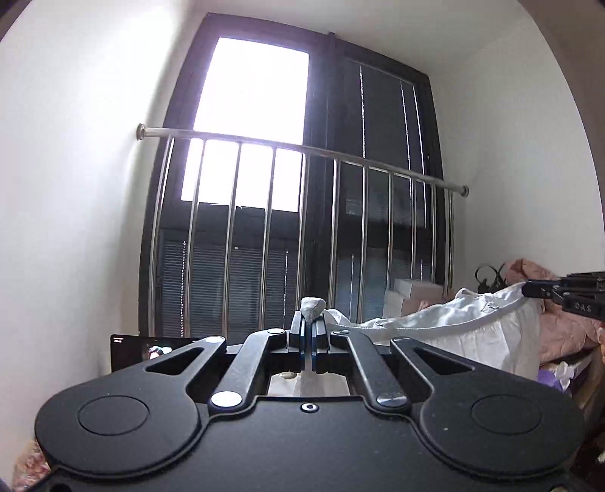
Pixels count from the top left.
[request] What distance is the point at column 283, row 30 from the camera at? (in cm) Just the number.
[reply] 117.6
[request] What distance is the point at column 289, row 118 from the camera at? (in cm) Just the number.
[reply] 114.9
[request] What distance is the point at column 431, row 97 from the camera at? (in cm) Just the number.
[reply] 147.5
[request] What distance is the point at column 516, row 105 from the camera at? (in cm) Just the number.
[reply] 94.9
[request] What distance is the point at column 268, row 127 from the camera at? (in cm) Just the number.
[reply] 111.3
